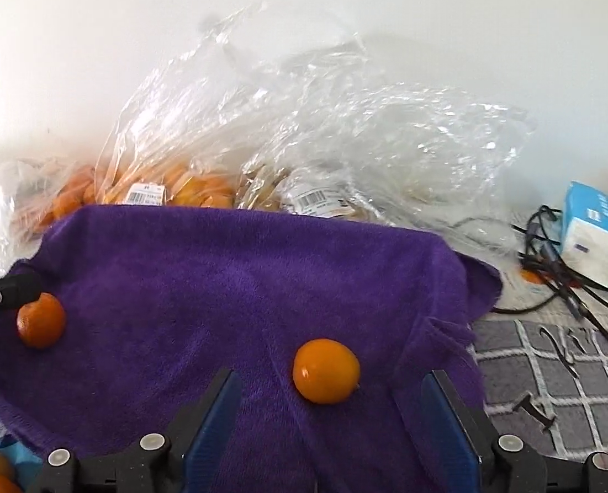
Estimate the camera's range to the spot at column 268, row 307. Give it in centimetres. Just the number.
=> 22.3
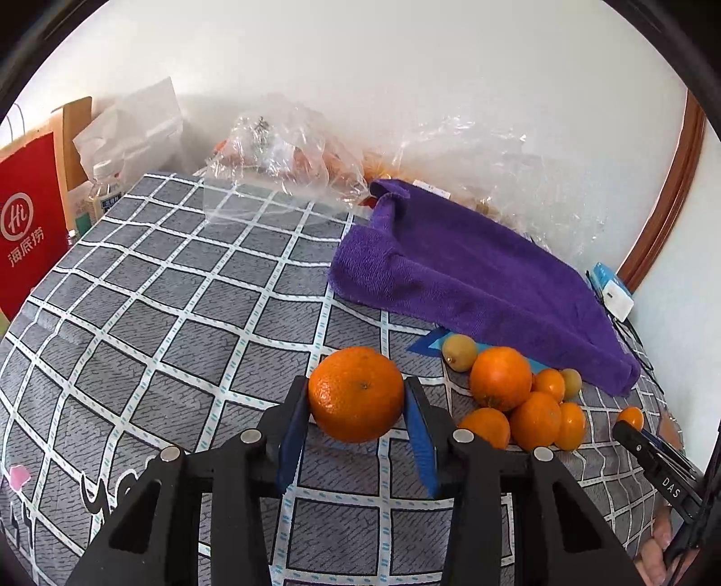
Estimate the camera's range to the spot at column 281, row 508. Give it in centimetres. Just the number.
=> 9.1
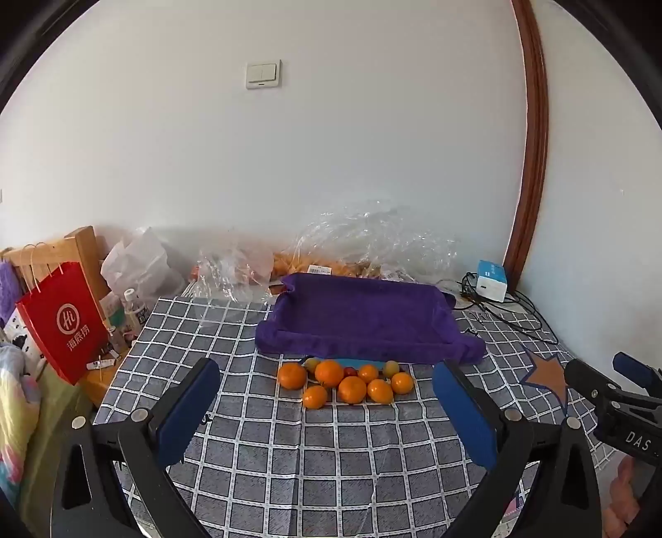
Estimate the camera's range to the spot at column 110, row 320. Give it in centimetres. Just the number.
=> 56.7
